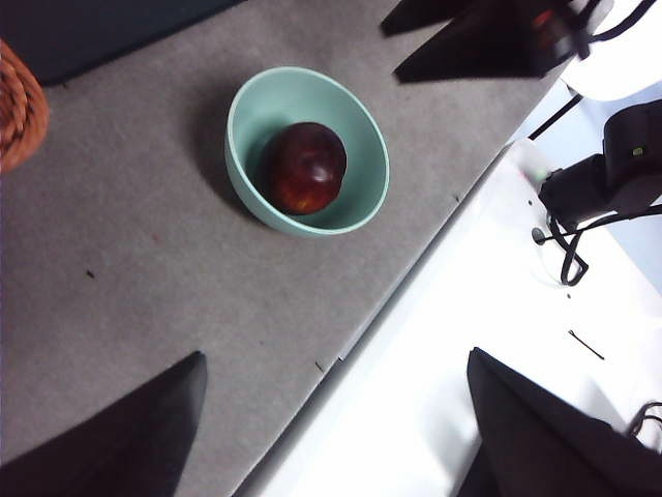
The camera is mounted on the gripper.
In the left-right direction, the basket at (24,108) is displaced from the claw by 0.151 m left.
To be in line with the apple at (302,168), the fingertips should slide 0.025 m left.
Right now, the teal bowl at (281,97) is 0.265 m from the gripper tips.
